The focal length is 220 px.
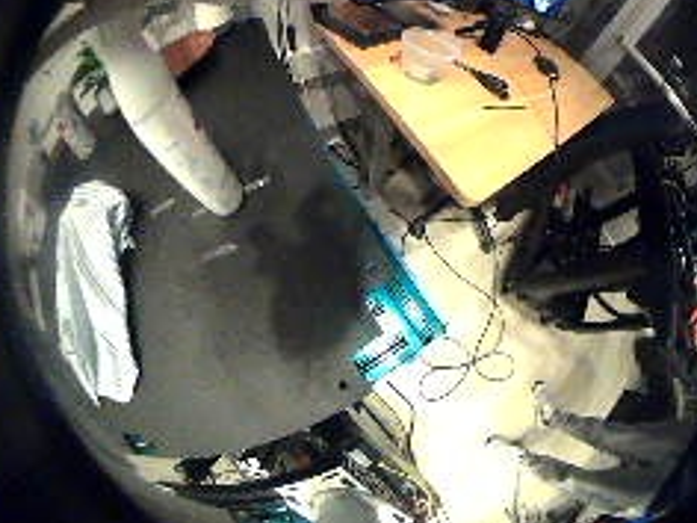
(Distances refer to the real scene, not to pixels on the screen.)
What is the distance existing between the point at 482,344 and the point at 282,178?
3.745ft

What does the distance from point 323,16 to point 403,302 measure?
0.688 meters

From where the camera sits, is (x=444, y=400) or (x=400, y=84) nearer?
(x=400, y=84)

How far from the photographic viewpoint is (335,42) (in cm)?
35.8

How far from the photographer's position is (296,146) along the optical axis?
0.940 ft

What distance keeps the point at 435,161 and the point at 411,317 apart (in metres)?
0.226

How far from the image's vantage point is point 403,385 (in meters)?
0.962

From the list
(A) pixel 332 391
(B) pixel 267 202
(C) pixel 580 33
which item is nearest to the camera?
(A) pixel 332 391

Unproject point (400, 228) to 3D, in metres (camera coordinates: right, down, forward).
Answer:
(0.255, -0.158, 1.086)

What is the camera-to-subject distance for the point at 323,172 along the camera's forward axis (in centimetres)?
27.8

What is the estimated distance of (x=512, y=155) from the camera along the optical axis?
0.290 metres

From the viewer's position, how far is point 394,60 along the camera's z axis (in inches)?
13.34

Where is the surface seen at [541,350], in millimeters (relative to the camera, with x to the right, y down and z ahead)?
(1023, 583, 936)

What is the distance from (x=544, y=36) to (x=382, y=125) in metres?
1.187

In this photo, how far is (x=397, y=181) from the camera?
1131 millimetres

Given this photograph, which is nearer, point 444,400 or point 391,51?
point 391,51

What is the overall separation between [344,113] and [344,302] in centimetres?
108.8

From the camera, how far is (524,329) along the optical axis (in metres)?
0.964

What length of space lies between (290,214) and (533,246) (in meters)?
1.067

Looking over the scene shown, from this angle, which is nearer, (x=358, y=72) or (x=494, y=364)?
(x=358, y=72)

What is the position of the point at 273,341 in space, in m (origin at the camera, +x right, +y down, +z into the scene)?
(-0.083, 0.087, 0.243)

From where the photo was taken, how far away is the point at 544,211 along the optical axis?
821 millimetres

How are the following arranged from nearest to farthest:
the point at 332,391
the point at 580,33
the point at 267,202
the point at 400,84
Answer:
the point at 332,391 → the point at 267,202 → the point at 400,84 → the point at 580,33
